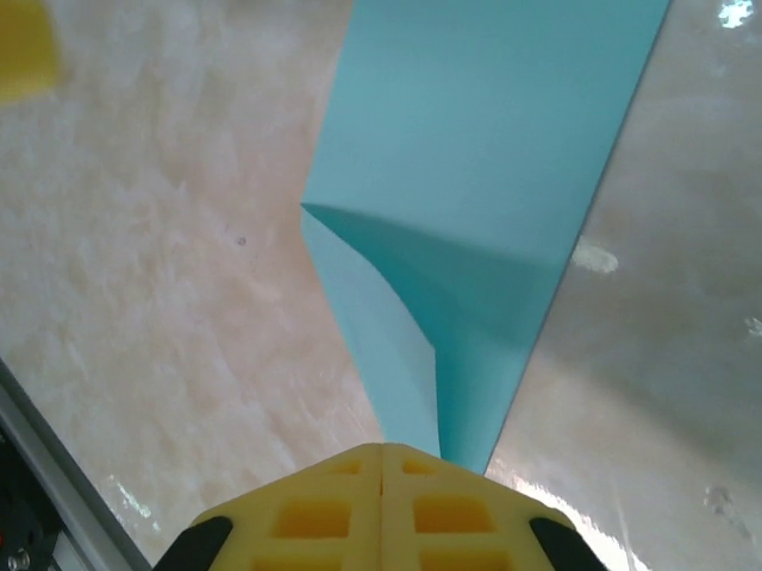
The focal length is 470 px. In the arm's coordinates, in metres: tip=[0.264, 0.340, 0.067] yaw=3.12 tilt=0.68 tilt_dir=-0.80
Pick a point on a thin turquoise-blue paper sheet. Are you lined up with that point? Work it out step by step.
Thin turquoise-blue paper sheet: pixel (474, 115)
Going straight down, the gripper lands at: (477, 405)
Gap right in the image ≈ 0.001 m
Gap up in the image ≈ 0.089 m
Image right, in the arm's axes = (cos(yaw), sin(yaw)) = (cos(3.12), sin(3.12)) = (-1.000, 0.022)
Image up, in the arm's axes = (-sin(yaw), cos(yaw)) = (-0.022, -1.000)
Move = gap right × image right + gap up × image up = 0.001 × (-1.000, 0.022) + 0.089 × (-0.022, -1.000) = (-0.003, -0.089) m
New position = tip + move = (0.264, 0.340) + (-0.003, -0.089) = (0.261, 0.251) m
Length of the move = √((-0.003)² + (-0.089)²) = 0.089 m
Lined up (within 0.02 m)? 0.089 ≥ 0.02, so no
